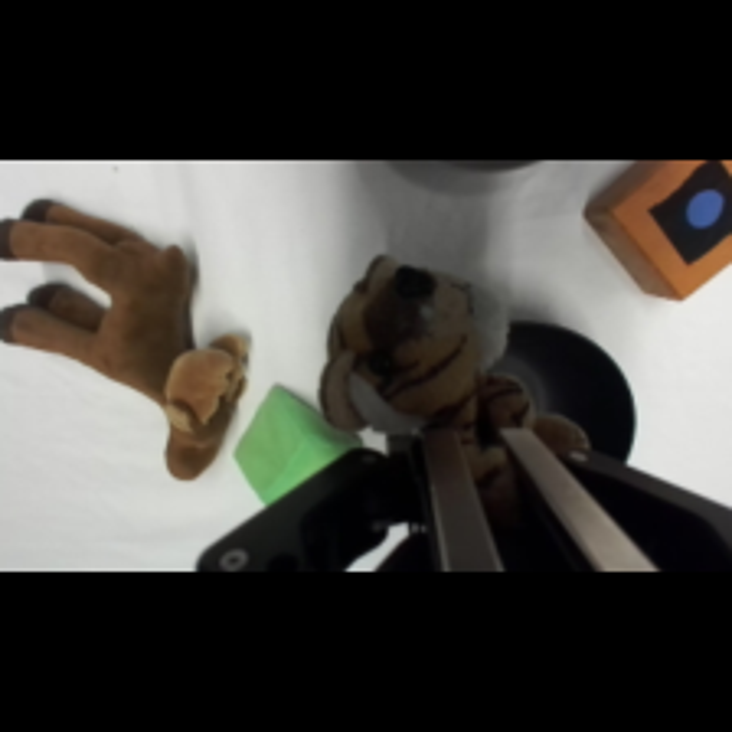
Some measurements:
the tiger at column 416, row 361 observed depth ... 117 millimetres
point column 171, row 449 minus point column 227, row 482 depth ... -59 millimetres
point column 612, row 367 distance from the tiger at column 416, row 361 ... 217 millimetres
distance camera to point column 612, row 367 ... 270 millimetres
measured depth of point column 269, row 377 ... 343 millimetres
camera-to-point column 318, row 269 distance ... 315 millimetres
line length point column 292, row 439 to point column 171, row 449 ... 97 millimetres
